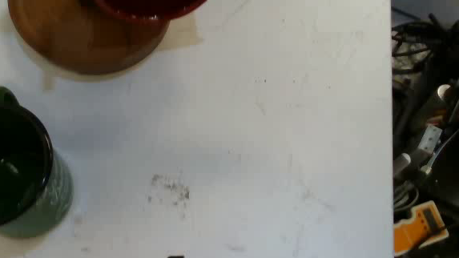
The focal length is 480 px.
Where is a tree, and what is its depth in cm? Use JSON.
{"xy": [83, 34], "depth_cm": 43.2}
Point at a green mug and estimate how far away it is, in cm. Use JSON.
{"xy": [2, 174], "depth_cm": 41.1}
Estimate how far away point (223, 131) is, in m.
0.419
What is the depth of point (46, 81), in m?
0.436
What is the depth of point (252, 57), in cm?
43.5
